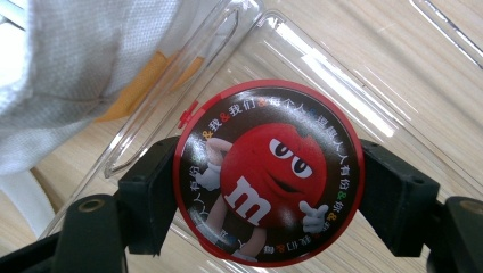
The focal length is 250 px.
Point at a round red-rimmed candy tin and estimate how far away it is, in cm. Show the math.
Location: (269, 166)
Opposite edges: (173, 173), (362, 173)
Apparent size = 362 - 173 = 189 px
Physical size ≈ 5.7 cm
Distance = focal length × physical size / apparent size = 250 × 5.7 / 189 = 7.5 cm
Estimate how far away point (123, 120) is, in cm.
15.7
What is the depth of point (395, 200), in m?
0.069
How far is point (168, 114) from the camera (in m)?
0.158
